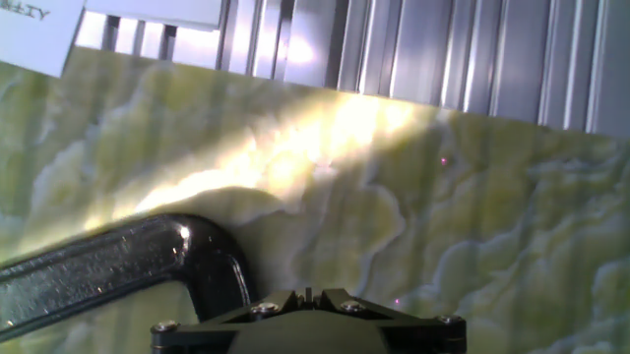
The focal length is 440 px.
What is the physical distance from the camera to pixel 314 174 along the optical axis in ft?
1.063

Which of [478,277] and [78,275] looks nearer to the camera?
[78,275]

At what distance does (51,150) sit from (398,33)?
0.262 meters

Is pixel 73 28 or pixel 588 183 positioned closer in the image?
pixel 73 28

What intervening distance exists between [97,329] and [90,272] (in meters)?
0.043

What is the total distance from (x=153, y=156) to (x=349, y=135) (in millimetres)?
142

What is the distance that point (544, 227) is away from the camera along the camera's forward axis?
33.6 centimetres

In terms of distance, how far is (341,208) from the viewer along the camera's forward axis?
1.065 ft

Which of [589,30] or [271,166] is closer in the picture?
[271,166]

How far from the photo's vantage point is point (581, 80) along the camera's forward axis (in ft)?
1.133

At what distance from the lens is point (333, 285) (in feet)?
1.054

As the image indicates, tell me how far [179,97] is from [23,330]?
185mm

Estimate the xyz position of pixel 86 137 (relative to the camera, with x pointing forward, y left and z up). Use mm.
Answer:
(312, 161, 25)

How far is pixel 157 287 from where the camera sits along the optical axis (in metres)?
0.311

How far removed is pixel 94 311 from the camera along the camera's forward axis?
30.7 cm

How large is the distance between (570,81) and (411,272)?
192mm

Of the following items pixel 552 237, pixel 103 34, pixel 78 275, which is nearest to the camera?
pixel 78 275

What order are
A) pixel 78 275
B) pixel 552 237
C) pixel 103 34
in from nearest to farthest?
1. pixel 78 275
2. pixel 103 34
3. pixel 552 237

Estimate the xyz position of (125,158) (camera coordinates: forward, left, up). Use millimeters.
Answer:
(313, 135, 10)

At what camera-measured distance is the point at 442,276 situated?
1.077ft

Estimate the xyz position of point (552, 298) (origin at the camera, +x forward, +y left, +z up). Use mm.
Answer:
(335, -176, -94)

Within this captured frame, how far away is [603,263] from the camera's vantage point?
33.9cm

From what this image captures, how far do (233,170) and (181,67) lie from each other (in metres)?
0.083
